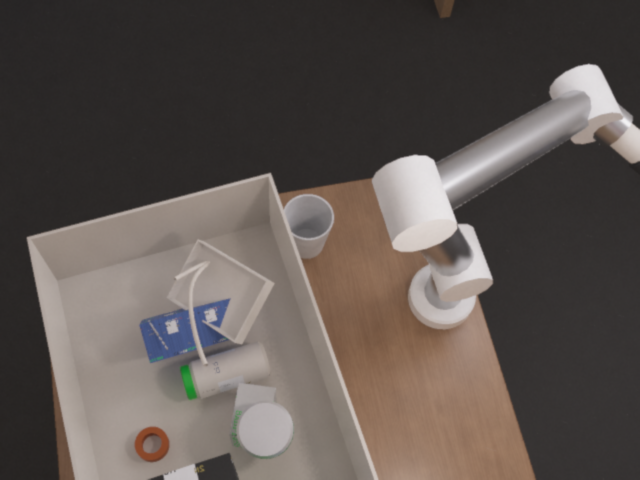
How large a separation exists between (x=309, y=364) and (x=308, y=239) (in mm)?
213

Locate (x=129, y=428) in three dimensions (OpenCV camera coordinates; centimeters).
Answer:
(-31.0, 30.6, 132.8)

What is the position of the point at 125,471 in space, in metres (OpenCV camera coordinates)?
(-0.309, 0.368, 1.299)

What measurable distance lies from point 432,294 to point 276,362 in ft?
0.945

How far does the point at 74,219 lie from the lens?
90.63 inches

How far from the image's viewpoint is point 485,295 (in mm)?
2253

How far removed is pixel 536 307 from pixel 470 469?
100.1cm

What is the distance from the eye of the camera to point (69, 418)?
3.890 ft

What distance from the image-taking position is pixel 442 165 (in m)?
1.094

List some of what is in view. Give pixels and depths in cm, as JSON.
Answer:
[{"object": "can", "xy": [265, 429], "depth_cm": 121.4}]

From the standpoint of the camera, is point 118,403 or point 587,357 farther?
point 587,357

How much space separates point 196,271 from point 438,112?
1.364 meters

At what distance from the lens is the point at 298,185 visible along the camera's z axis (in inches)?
93.69

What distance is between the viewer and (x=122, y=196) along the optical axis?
2.340 m

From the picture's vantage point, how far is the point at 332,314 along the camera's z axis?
143.2 cm

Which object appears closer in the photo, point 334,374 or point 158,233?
point 334,374

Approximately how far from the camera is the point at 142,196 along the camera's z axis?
234.3cm

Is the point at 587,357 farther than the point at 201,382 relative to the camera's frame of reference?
Yes
